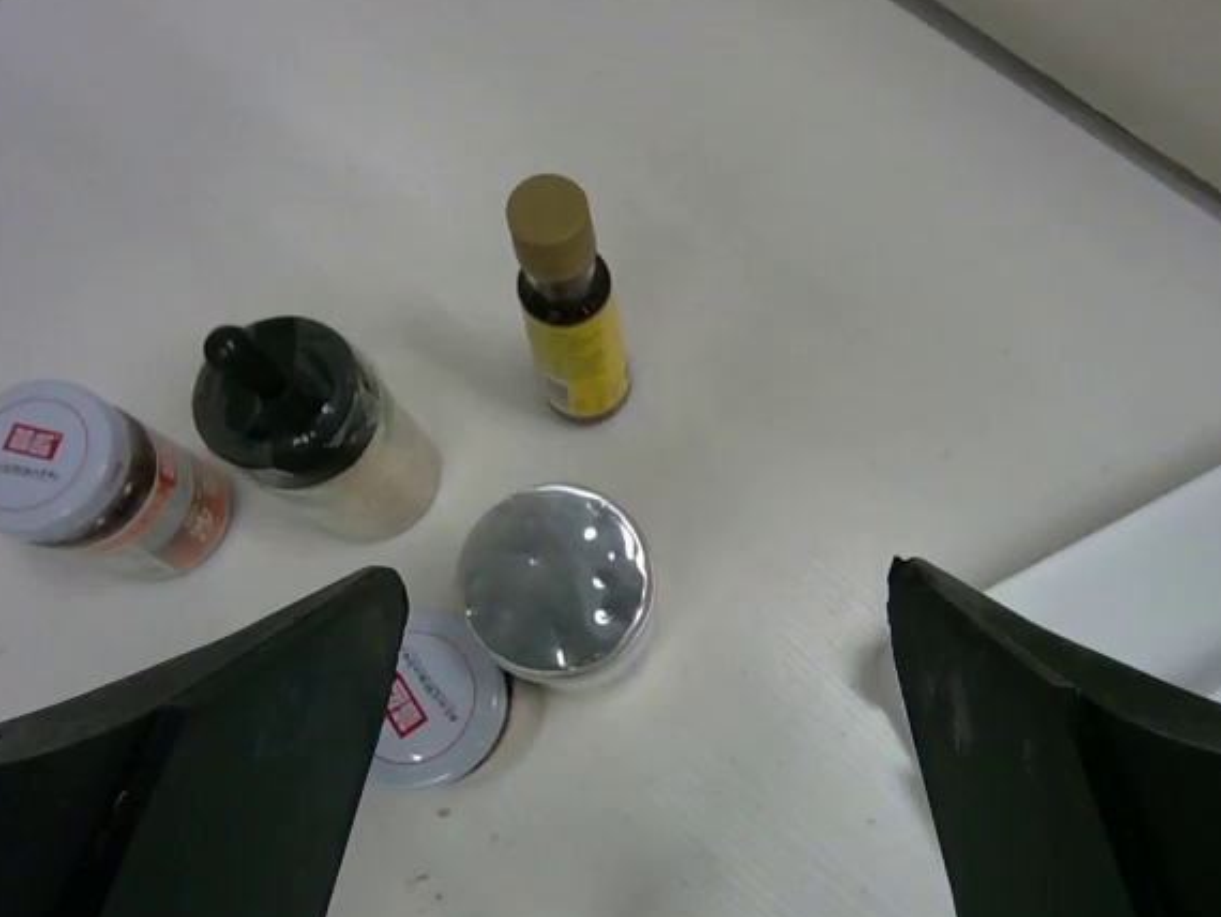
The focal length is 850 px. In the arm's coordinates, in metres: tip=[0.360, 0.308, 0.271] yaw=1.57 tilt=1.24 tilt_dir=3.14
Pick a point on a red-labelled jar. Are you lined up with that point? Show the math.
Red-labelled jar: pixel (82, 480)
Where the gripper would land if lowered vertically: (659, 713)
Offset right in the picture ≈ -0.212 m
Offset up in the picture ≈ 0.074 m
Picture right, in the arm's axes = (cos(yaw), sin(yaw)) = (cos(1.57), sin(1.57)) = (0.001, 1.000)
Picture up, in the arm's axes = (-sin(yaw), cos(yaw)) = (-1.000, 0.001)
Move = offset right × picture right + offset up × picture up = -0.212 × (0.001, 1.000) + 0.074 × (-1.000, 0.001) = (-0.074, -0.212) m
Goal = tip + move = (0.360, 0.308) + (-0.074, -0.212) = (0.286, 0.096) m
Length of the move = √((-0.074)² + (-0.212)²) = 0.225 m
Lined up (within 0.02 m)? 0.225 ≥ 0.02, so no
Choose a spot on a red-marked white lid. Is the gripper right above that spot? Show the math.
Red-marked white lid: pixel (58, 444)
Where the gripper would land if lowered vertically: (659, 713)
Offset right in the picture ≈ -0.223 m
Offset up in the picture ≈ 0.087 m
Picture right, in the arm's axes = (cos(yaw), sin(yaw)) = (cos(1.57), sin(1.57)) = (0.001, 1.000)
Picture up, in the arm's axes = (-sin(yaw), cos(yaw)) = (-1.000, 0.001)
Move = offset right × picture right + offset up × picture up = -0.223 × (0.001, 1.000) + 0.087 × (-1.000, 0.001) = (-0.087, -0.223) m
Goal = tip + move = (0.360, 0.308) + (-0.087, -0.223) = (0.273, 0.085) m
Length of the move = √((-0.087)² + (-0.223)²) = 0.239 m
Lined up (within 0.02 m)? 0.239 ≥ 0.02, so no
